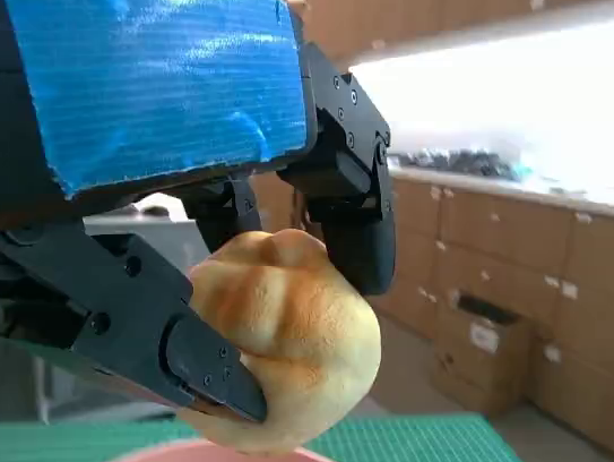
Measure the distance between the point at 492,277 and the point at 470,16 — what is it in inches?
45.65

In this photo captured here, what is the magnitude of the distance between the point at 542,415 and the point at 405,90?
6.399 ft

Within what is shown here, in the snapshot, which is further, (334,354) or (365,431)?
(365,431)

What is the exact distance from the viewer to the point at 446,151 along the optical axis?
2.54 m

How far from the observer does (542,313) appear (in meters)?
1.75

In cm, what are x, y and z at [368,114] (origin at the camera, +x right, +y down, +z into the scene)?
(2.0, -3.7, 14.3)

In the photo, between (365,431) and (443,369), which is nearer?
(365,431)

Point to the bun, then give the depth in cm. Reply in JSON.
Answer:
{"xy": [284, 338], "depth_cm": 14.1}

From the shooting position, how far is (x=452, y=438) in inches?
17.66

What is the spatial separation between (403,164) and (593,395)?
160.8 cm

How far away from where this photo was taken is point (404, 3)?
2319mm

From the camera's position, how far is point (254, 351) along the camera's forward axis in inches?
5.50

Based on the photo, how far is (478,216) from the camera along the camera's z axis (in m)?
2.02

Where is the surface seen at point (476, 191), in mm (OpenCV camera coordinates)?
(778, -179, 2032)

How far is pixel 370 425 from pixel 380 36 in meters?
2.46

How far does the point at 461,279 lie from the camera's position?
2109 mm

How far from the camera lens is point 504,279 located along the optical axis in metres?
1.90
